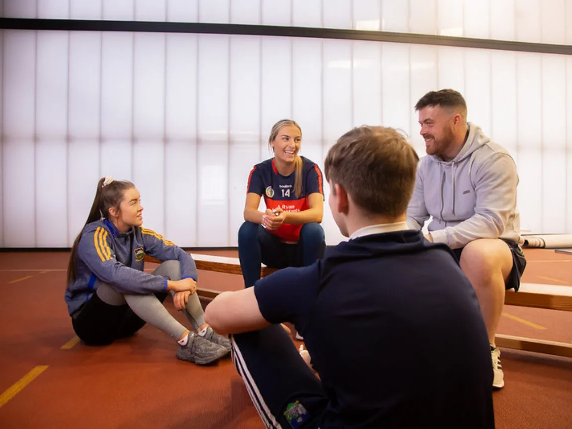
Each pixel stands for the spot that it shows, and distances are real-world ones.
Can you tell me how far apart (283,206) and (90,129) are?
4.26 meters

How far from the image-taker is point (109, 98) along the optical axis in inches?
209

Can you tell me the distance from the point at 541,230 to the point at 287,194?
17.5 feet

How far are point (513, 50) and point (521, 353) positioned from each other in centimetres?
554

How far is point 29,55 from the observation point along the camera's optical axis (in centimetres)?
523

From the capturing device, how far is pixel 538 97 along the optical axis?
229 inches

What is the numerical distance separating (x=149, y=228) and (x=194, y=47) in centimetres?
261

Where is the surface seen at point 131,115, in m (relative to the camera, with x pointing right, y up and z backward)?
(-2.16, 1.39, -5.36)

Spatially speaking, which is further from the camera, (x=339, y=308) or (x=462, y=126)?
(x=462, y=126)

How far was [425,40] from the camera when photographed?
5.63 metres

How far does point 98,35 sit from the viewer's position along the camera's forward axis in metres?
5.28

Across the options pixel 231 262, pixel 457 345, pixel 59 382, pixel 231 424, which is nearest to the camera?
pixel 457 345

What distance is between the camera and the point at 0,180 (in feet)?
17.2

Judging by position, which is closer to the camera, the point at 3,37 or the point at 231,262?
the point at 231,262

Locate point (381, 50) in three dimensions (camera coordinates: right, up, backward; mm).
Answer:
(1400, 2404, -5613)

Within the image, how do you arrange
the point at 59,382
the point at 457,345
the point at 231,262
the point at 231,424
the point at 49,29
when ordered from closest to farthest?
the point at 457,345, the point at 231,424, the point at 59,382, the point at 231,262, the point at 49,29

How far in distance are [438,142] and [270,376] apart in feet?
4.33

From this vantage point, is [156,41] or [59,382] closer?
[59,382]

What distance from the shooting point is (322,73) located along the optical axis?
555cm

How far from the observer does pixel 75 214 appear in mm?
5326

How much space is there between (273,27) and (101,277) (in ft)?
15.7

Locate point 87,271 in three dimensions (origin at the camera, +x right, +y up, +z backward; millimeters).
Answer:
(-908, -261, -1751)

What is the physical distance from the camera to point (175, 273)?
1.83 metres
